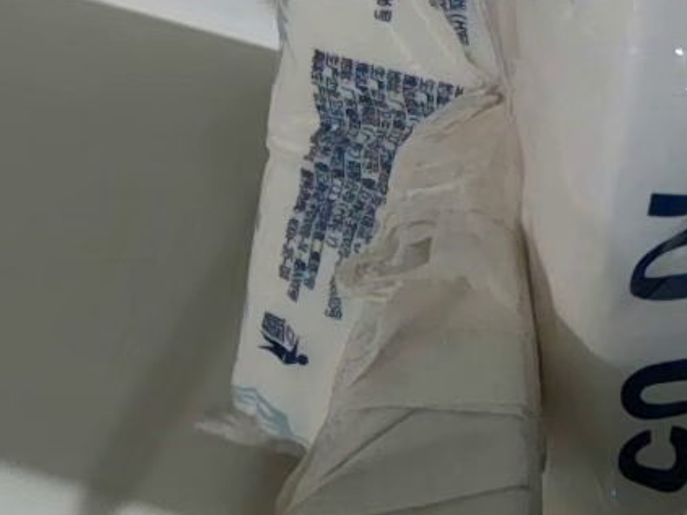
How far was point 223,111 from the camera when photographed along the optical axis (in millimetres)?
273

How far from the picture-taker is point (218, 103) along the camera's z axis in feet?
0.897

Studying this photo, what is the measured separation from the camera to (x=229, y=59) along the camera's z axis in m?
0.271

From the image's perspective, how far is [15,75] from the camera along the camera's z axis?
283mm

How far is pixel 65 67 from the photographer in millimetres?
282

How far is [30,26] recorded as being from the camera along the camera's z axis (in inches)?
11.18
